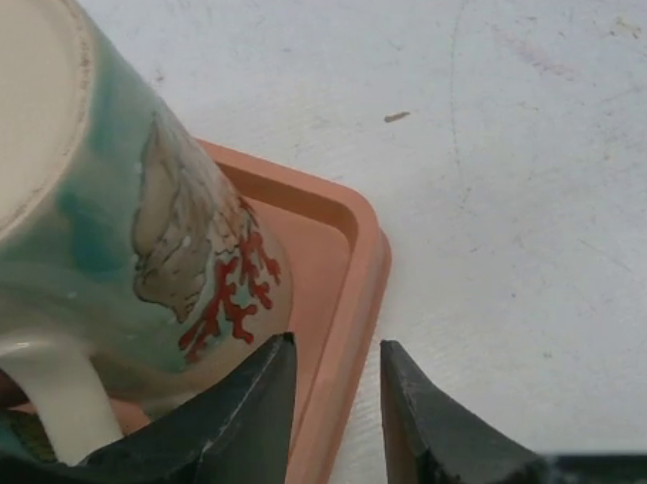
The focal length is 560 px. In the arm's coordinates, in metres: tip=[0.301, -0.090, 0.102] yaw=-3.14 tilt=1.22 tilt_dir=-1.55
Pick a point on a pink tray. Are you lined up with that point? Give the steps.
Pink tray: pixel (344, 258)
Going straight down, the gripper lands at: (351, 393)
Error right in the picture ≈ -0.003 m
Error up in the picture ≈ 0.055 m
Picture right, in the arm's axes = (cos(yaw), sin(yaw)) = (cos(-3.14), sin(-3.14)) = (-1.000, -0.002)
Picture up, in the arm's axes = (-sin(yaw), cos(yaw)) = (0.002, -1.000)
Move = error right * picture right + error up * picture up = -0.003 * (-1.000, -0.002) + 0.055 * (0.002, -1.000) = (0.003, -0.055) m
Goal = tip + move = (0.301, -0.090) + (0.003, -0.055) = (0.304, -0.145) m
Length of the move = sqrt(0.003^2 + (-0.055)^2) = 0.055 m
Lined up (within 0.02 m)? 0.055 >= 0.02, so no
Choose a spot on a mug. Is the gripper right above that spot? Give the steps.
Mug: pixel (73, 180)
Going straight down, the gripper lands at: (351, 393)
Error right in the picture ≈ -0.043 m
Error up in the picture ≈ 0.018 m
Picture right, in the arm's axes = (cos(yaw), sin(yaw)) = (cos(-3.14), sin(-3.14)) = (-1.000, -0.002)
Picture up, in the arm's axes = (-sin(yaw), cos(yaw)) = (0.002, -1.000)
Move = error right * picture right + error up * picture up = -0.043 * (-1.000, -0.002) + 0.018 * (0.002, -1.000) = (0.043, -0.018) m
Goal = tip + move = (0.301, -0.090) + (0.043, -0.018) = (0.344, -0.108) m
Length of the move = sqrt(0.043^2 + (-0.018)^2) = 0.047 m
Lined up (within 0.02 m)? 0.047 >= 0.02, so no
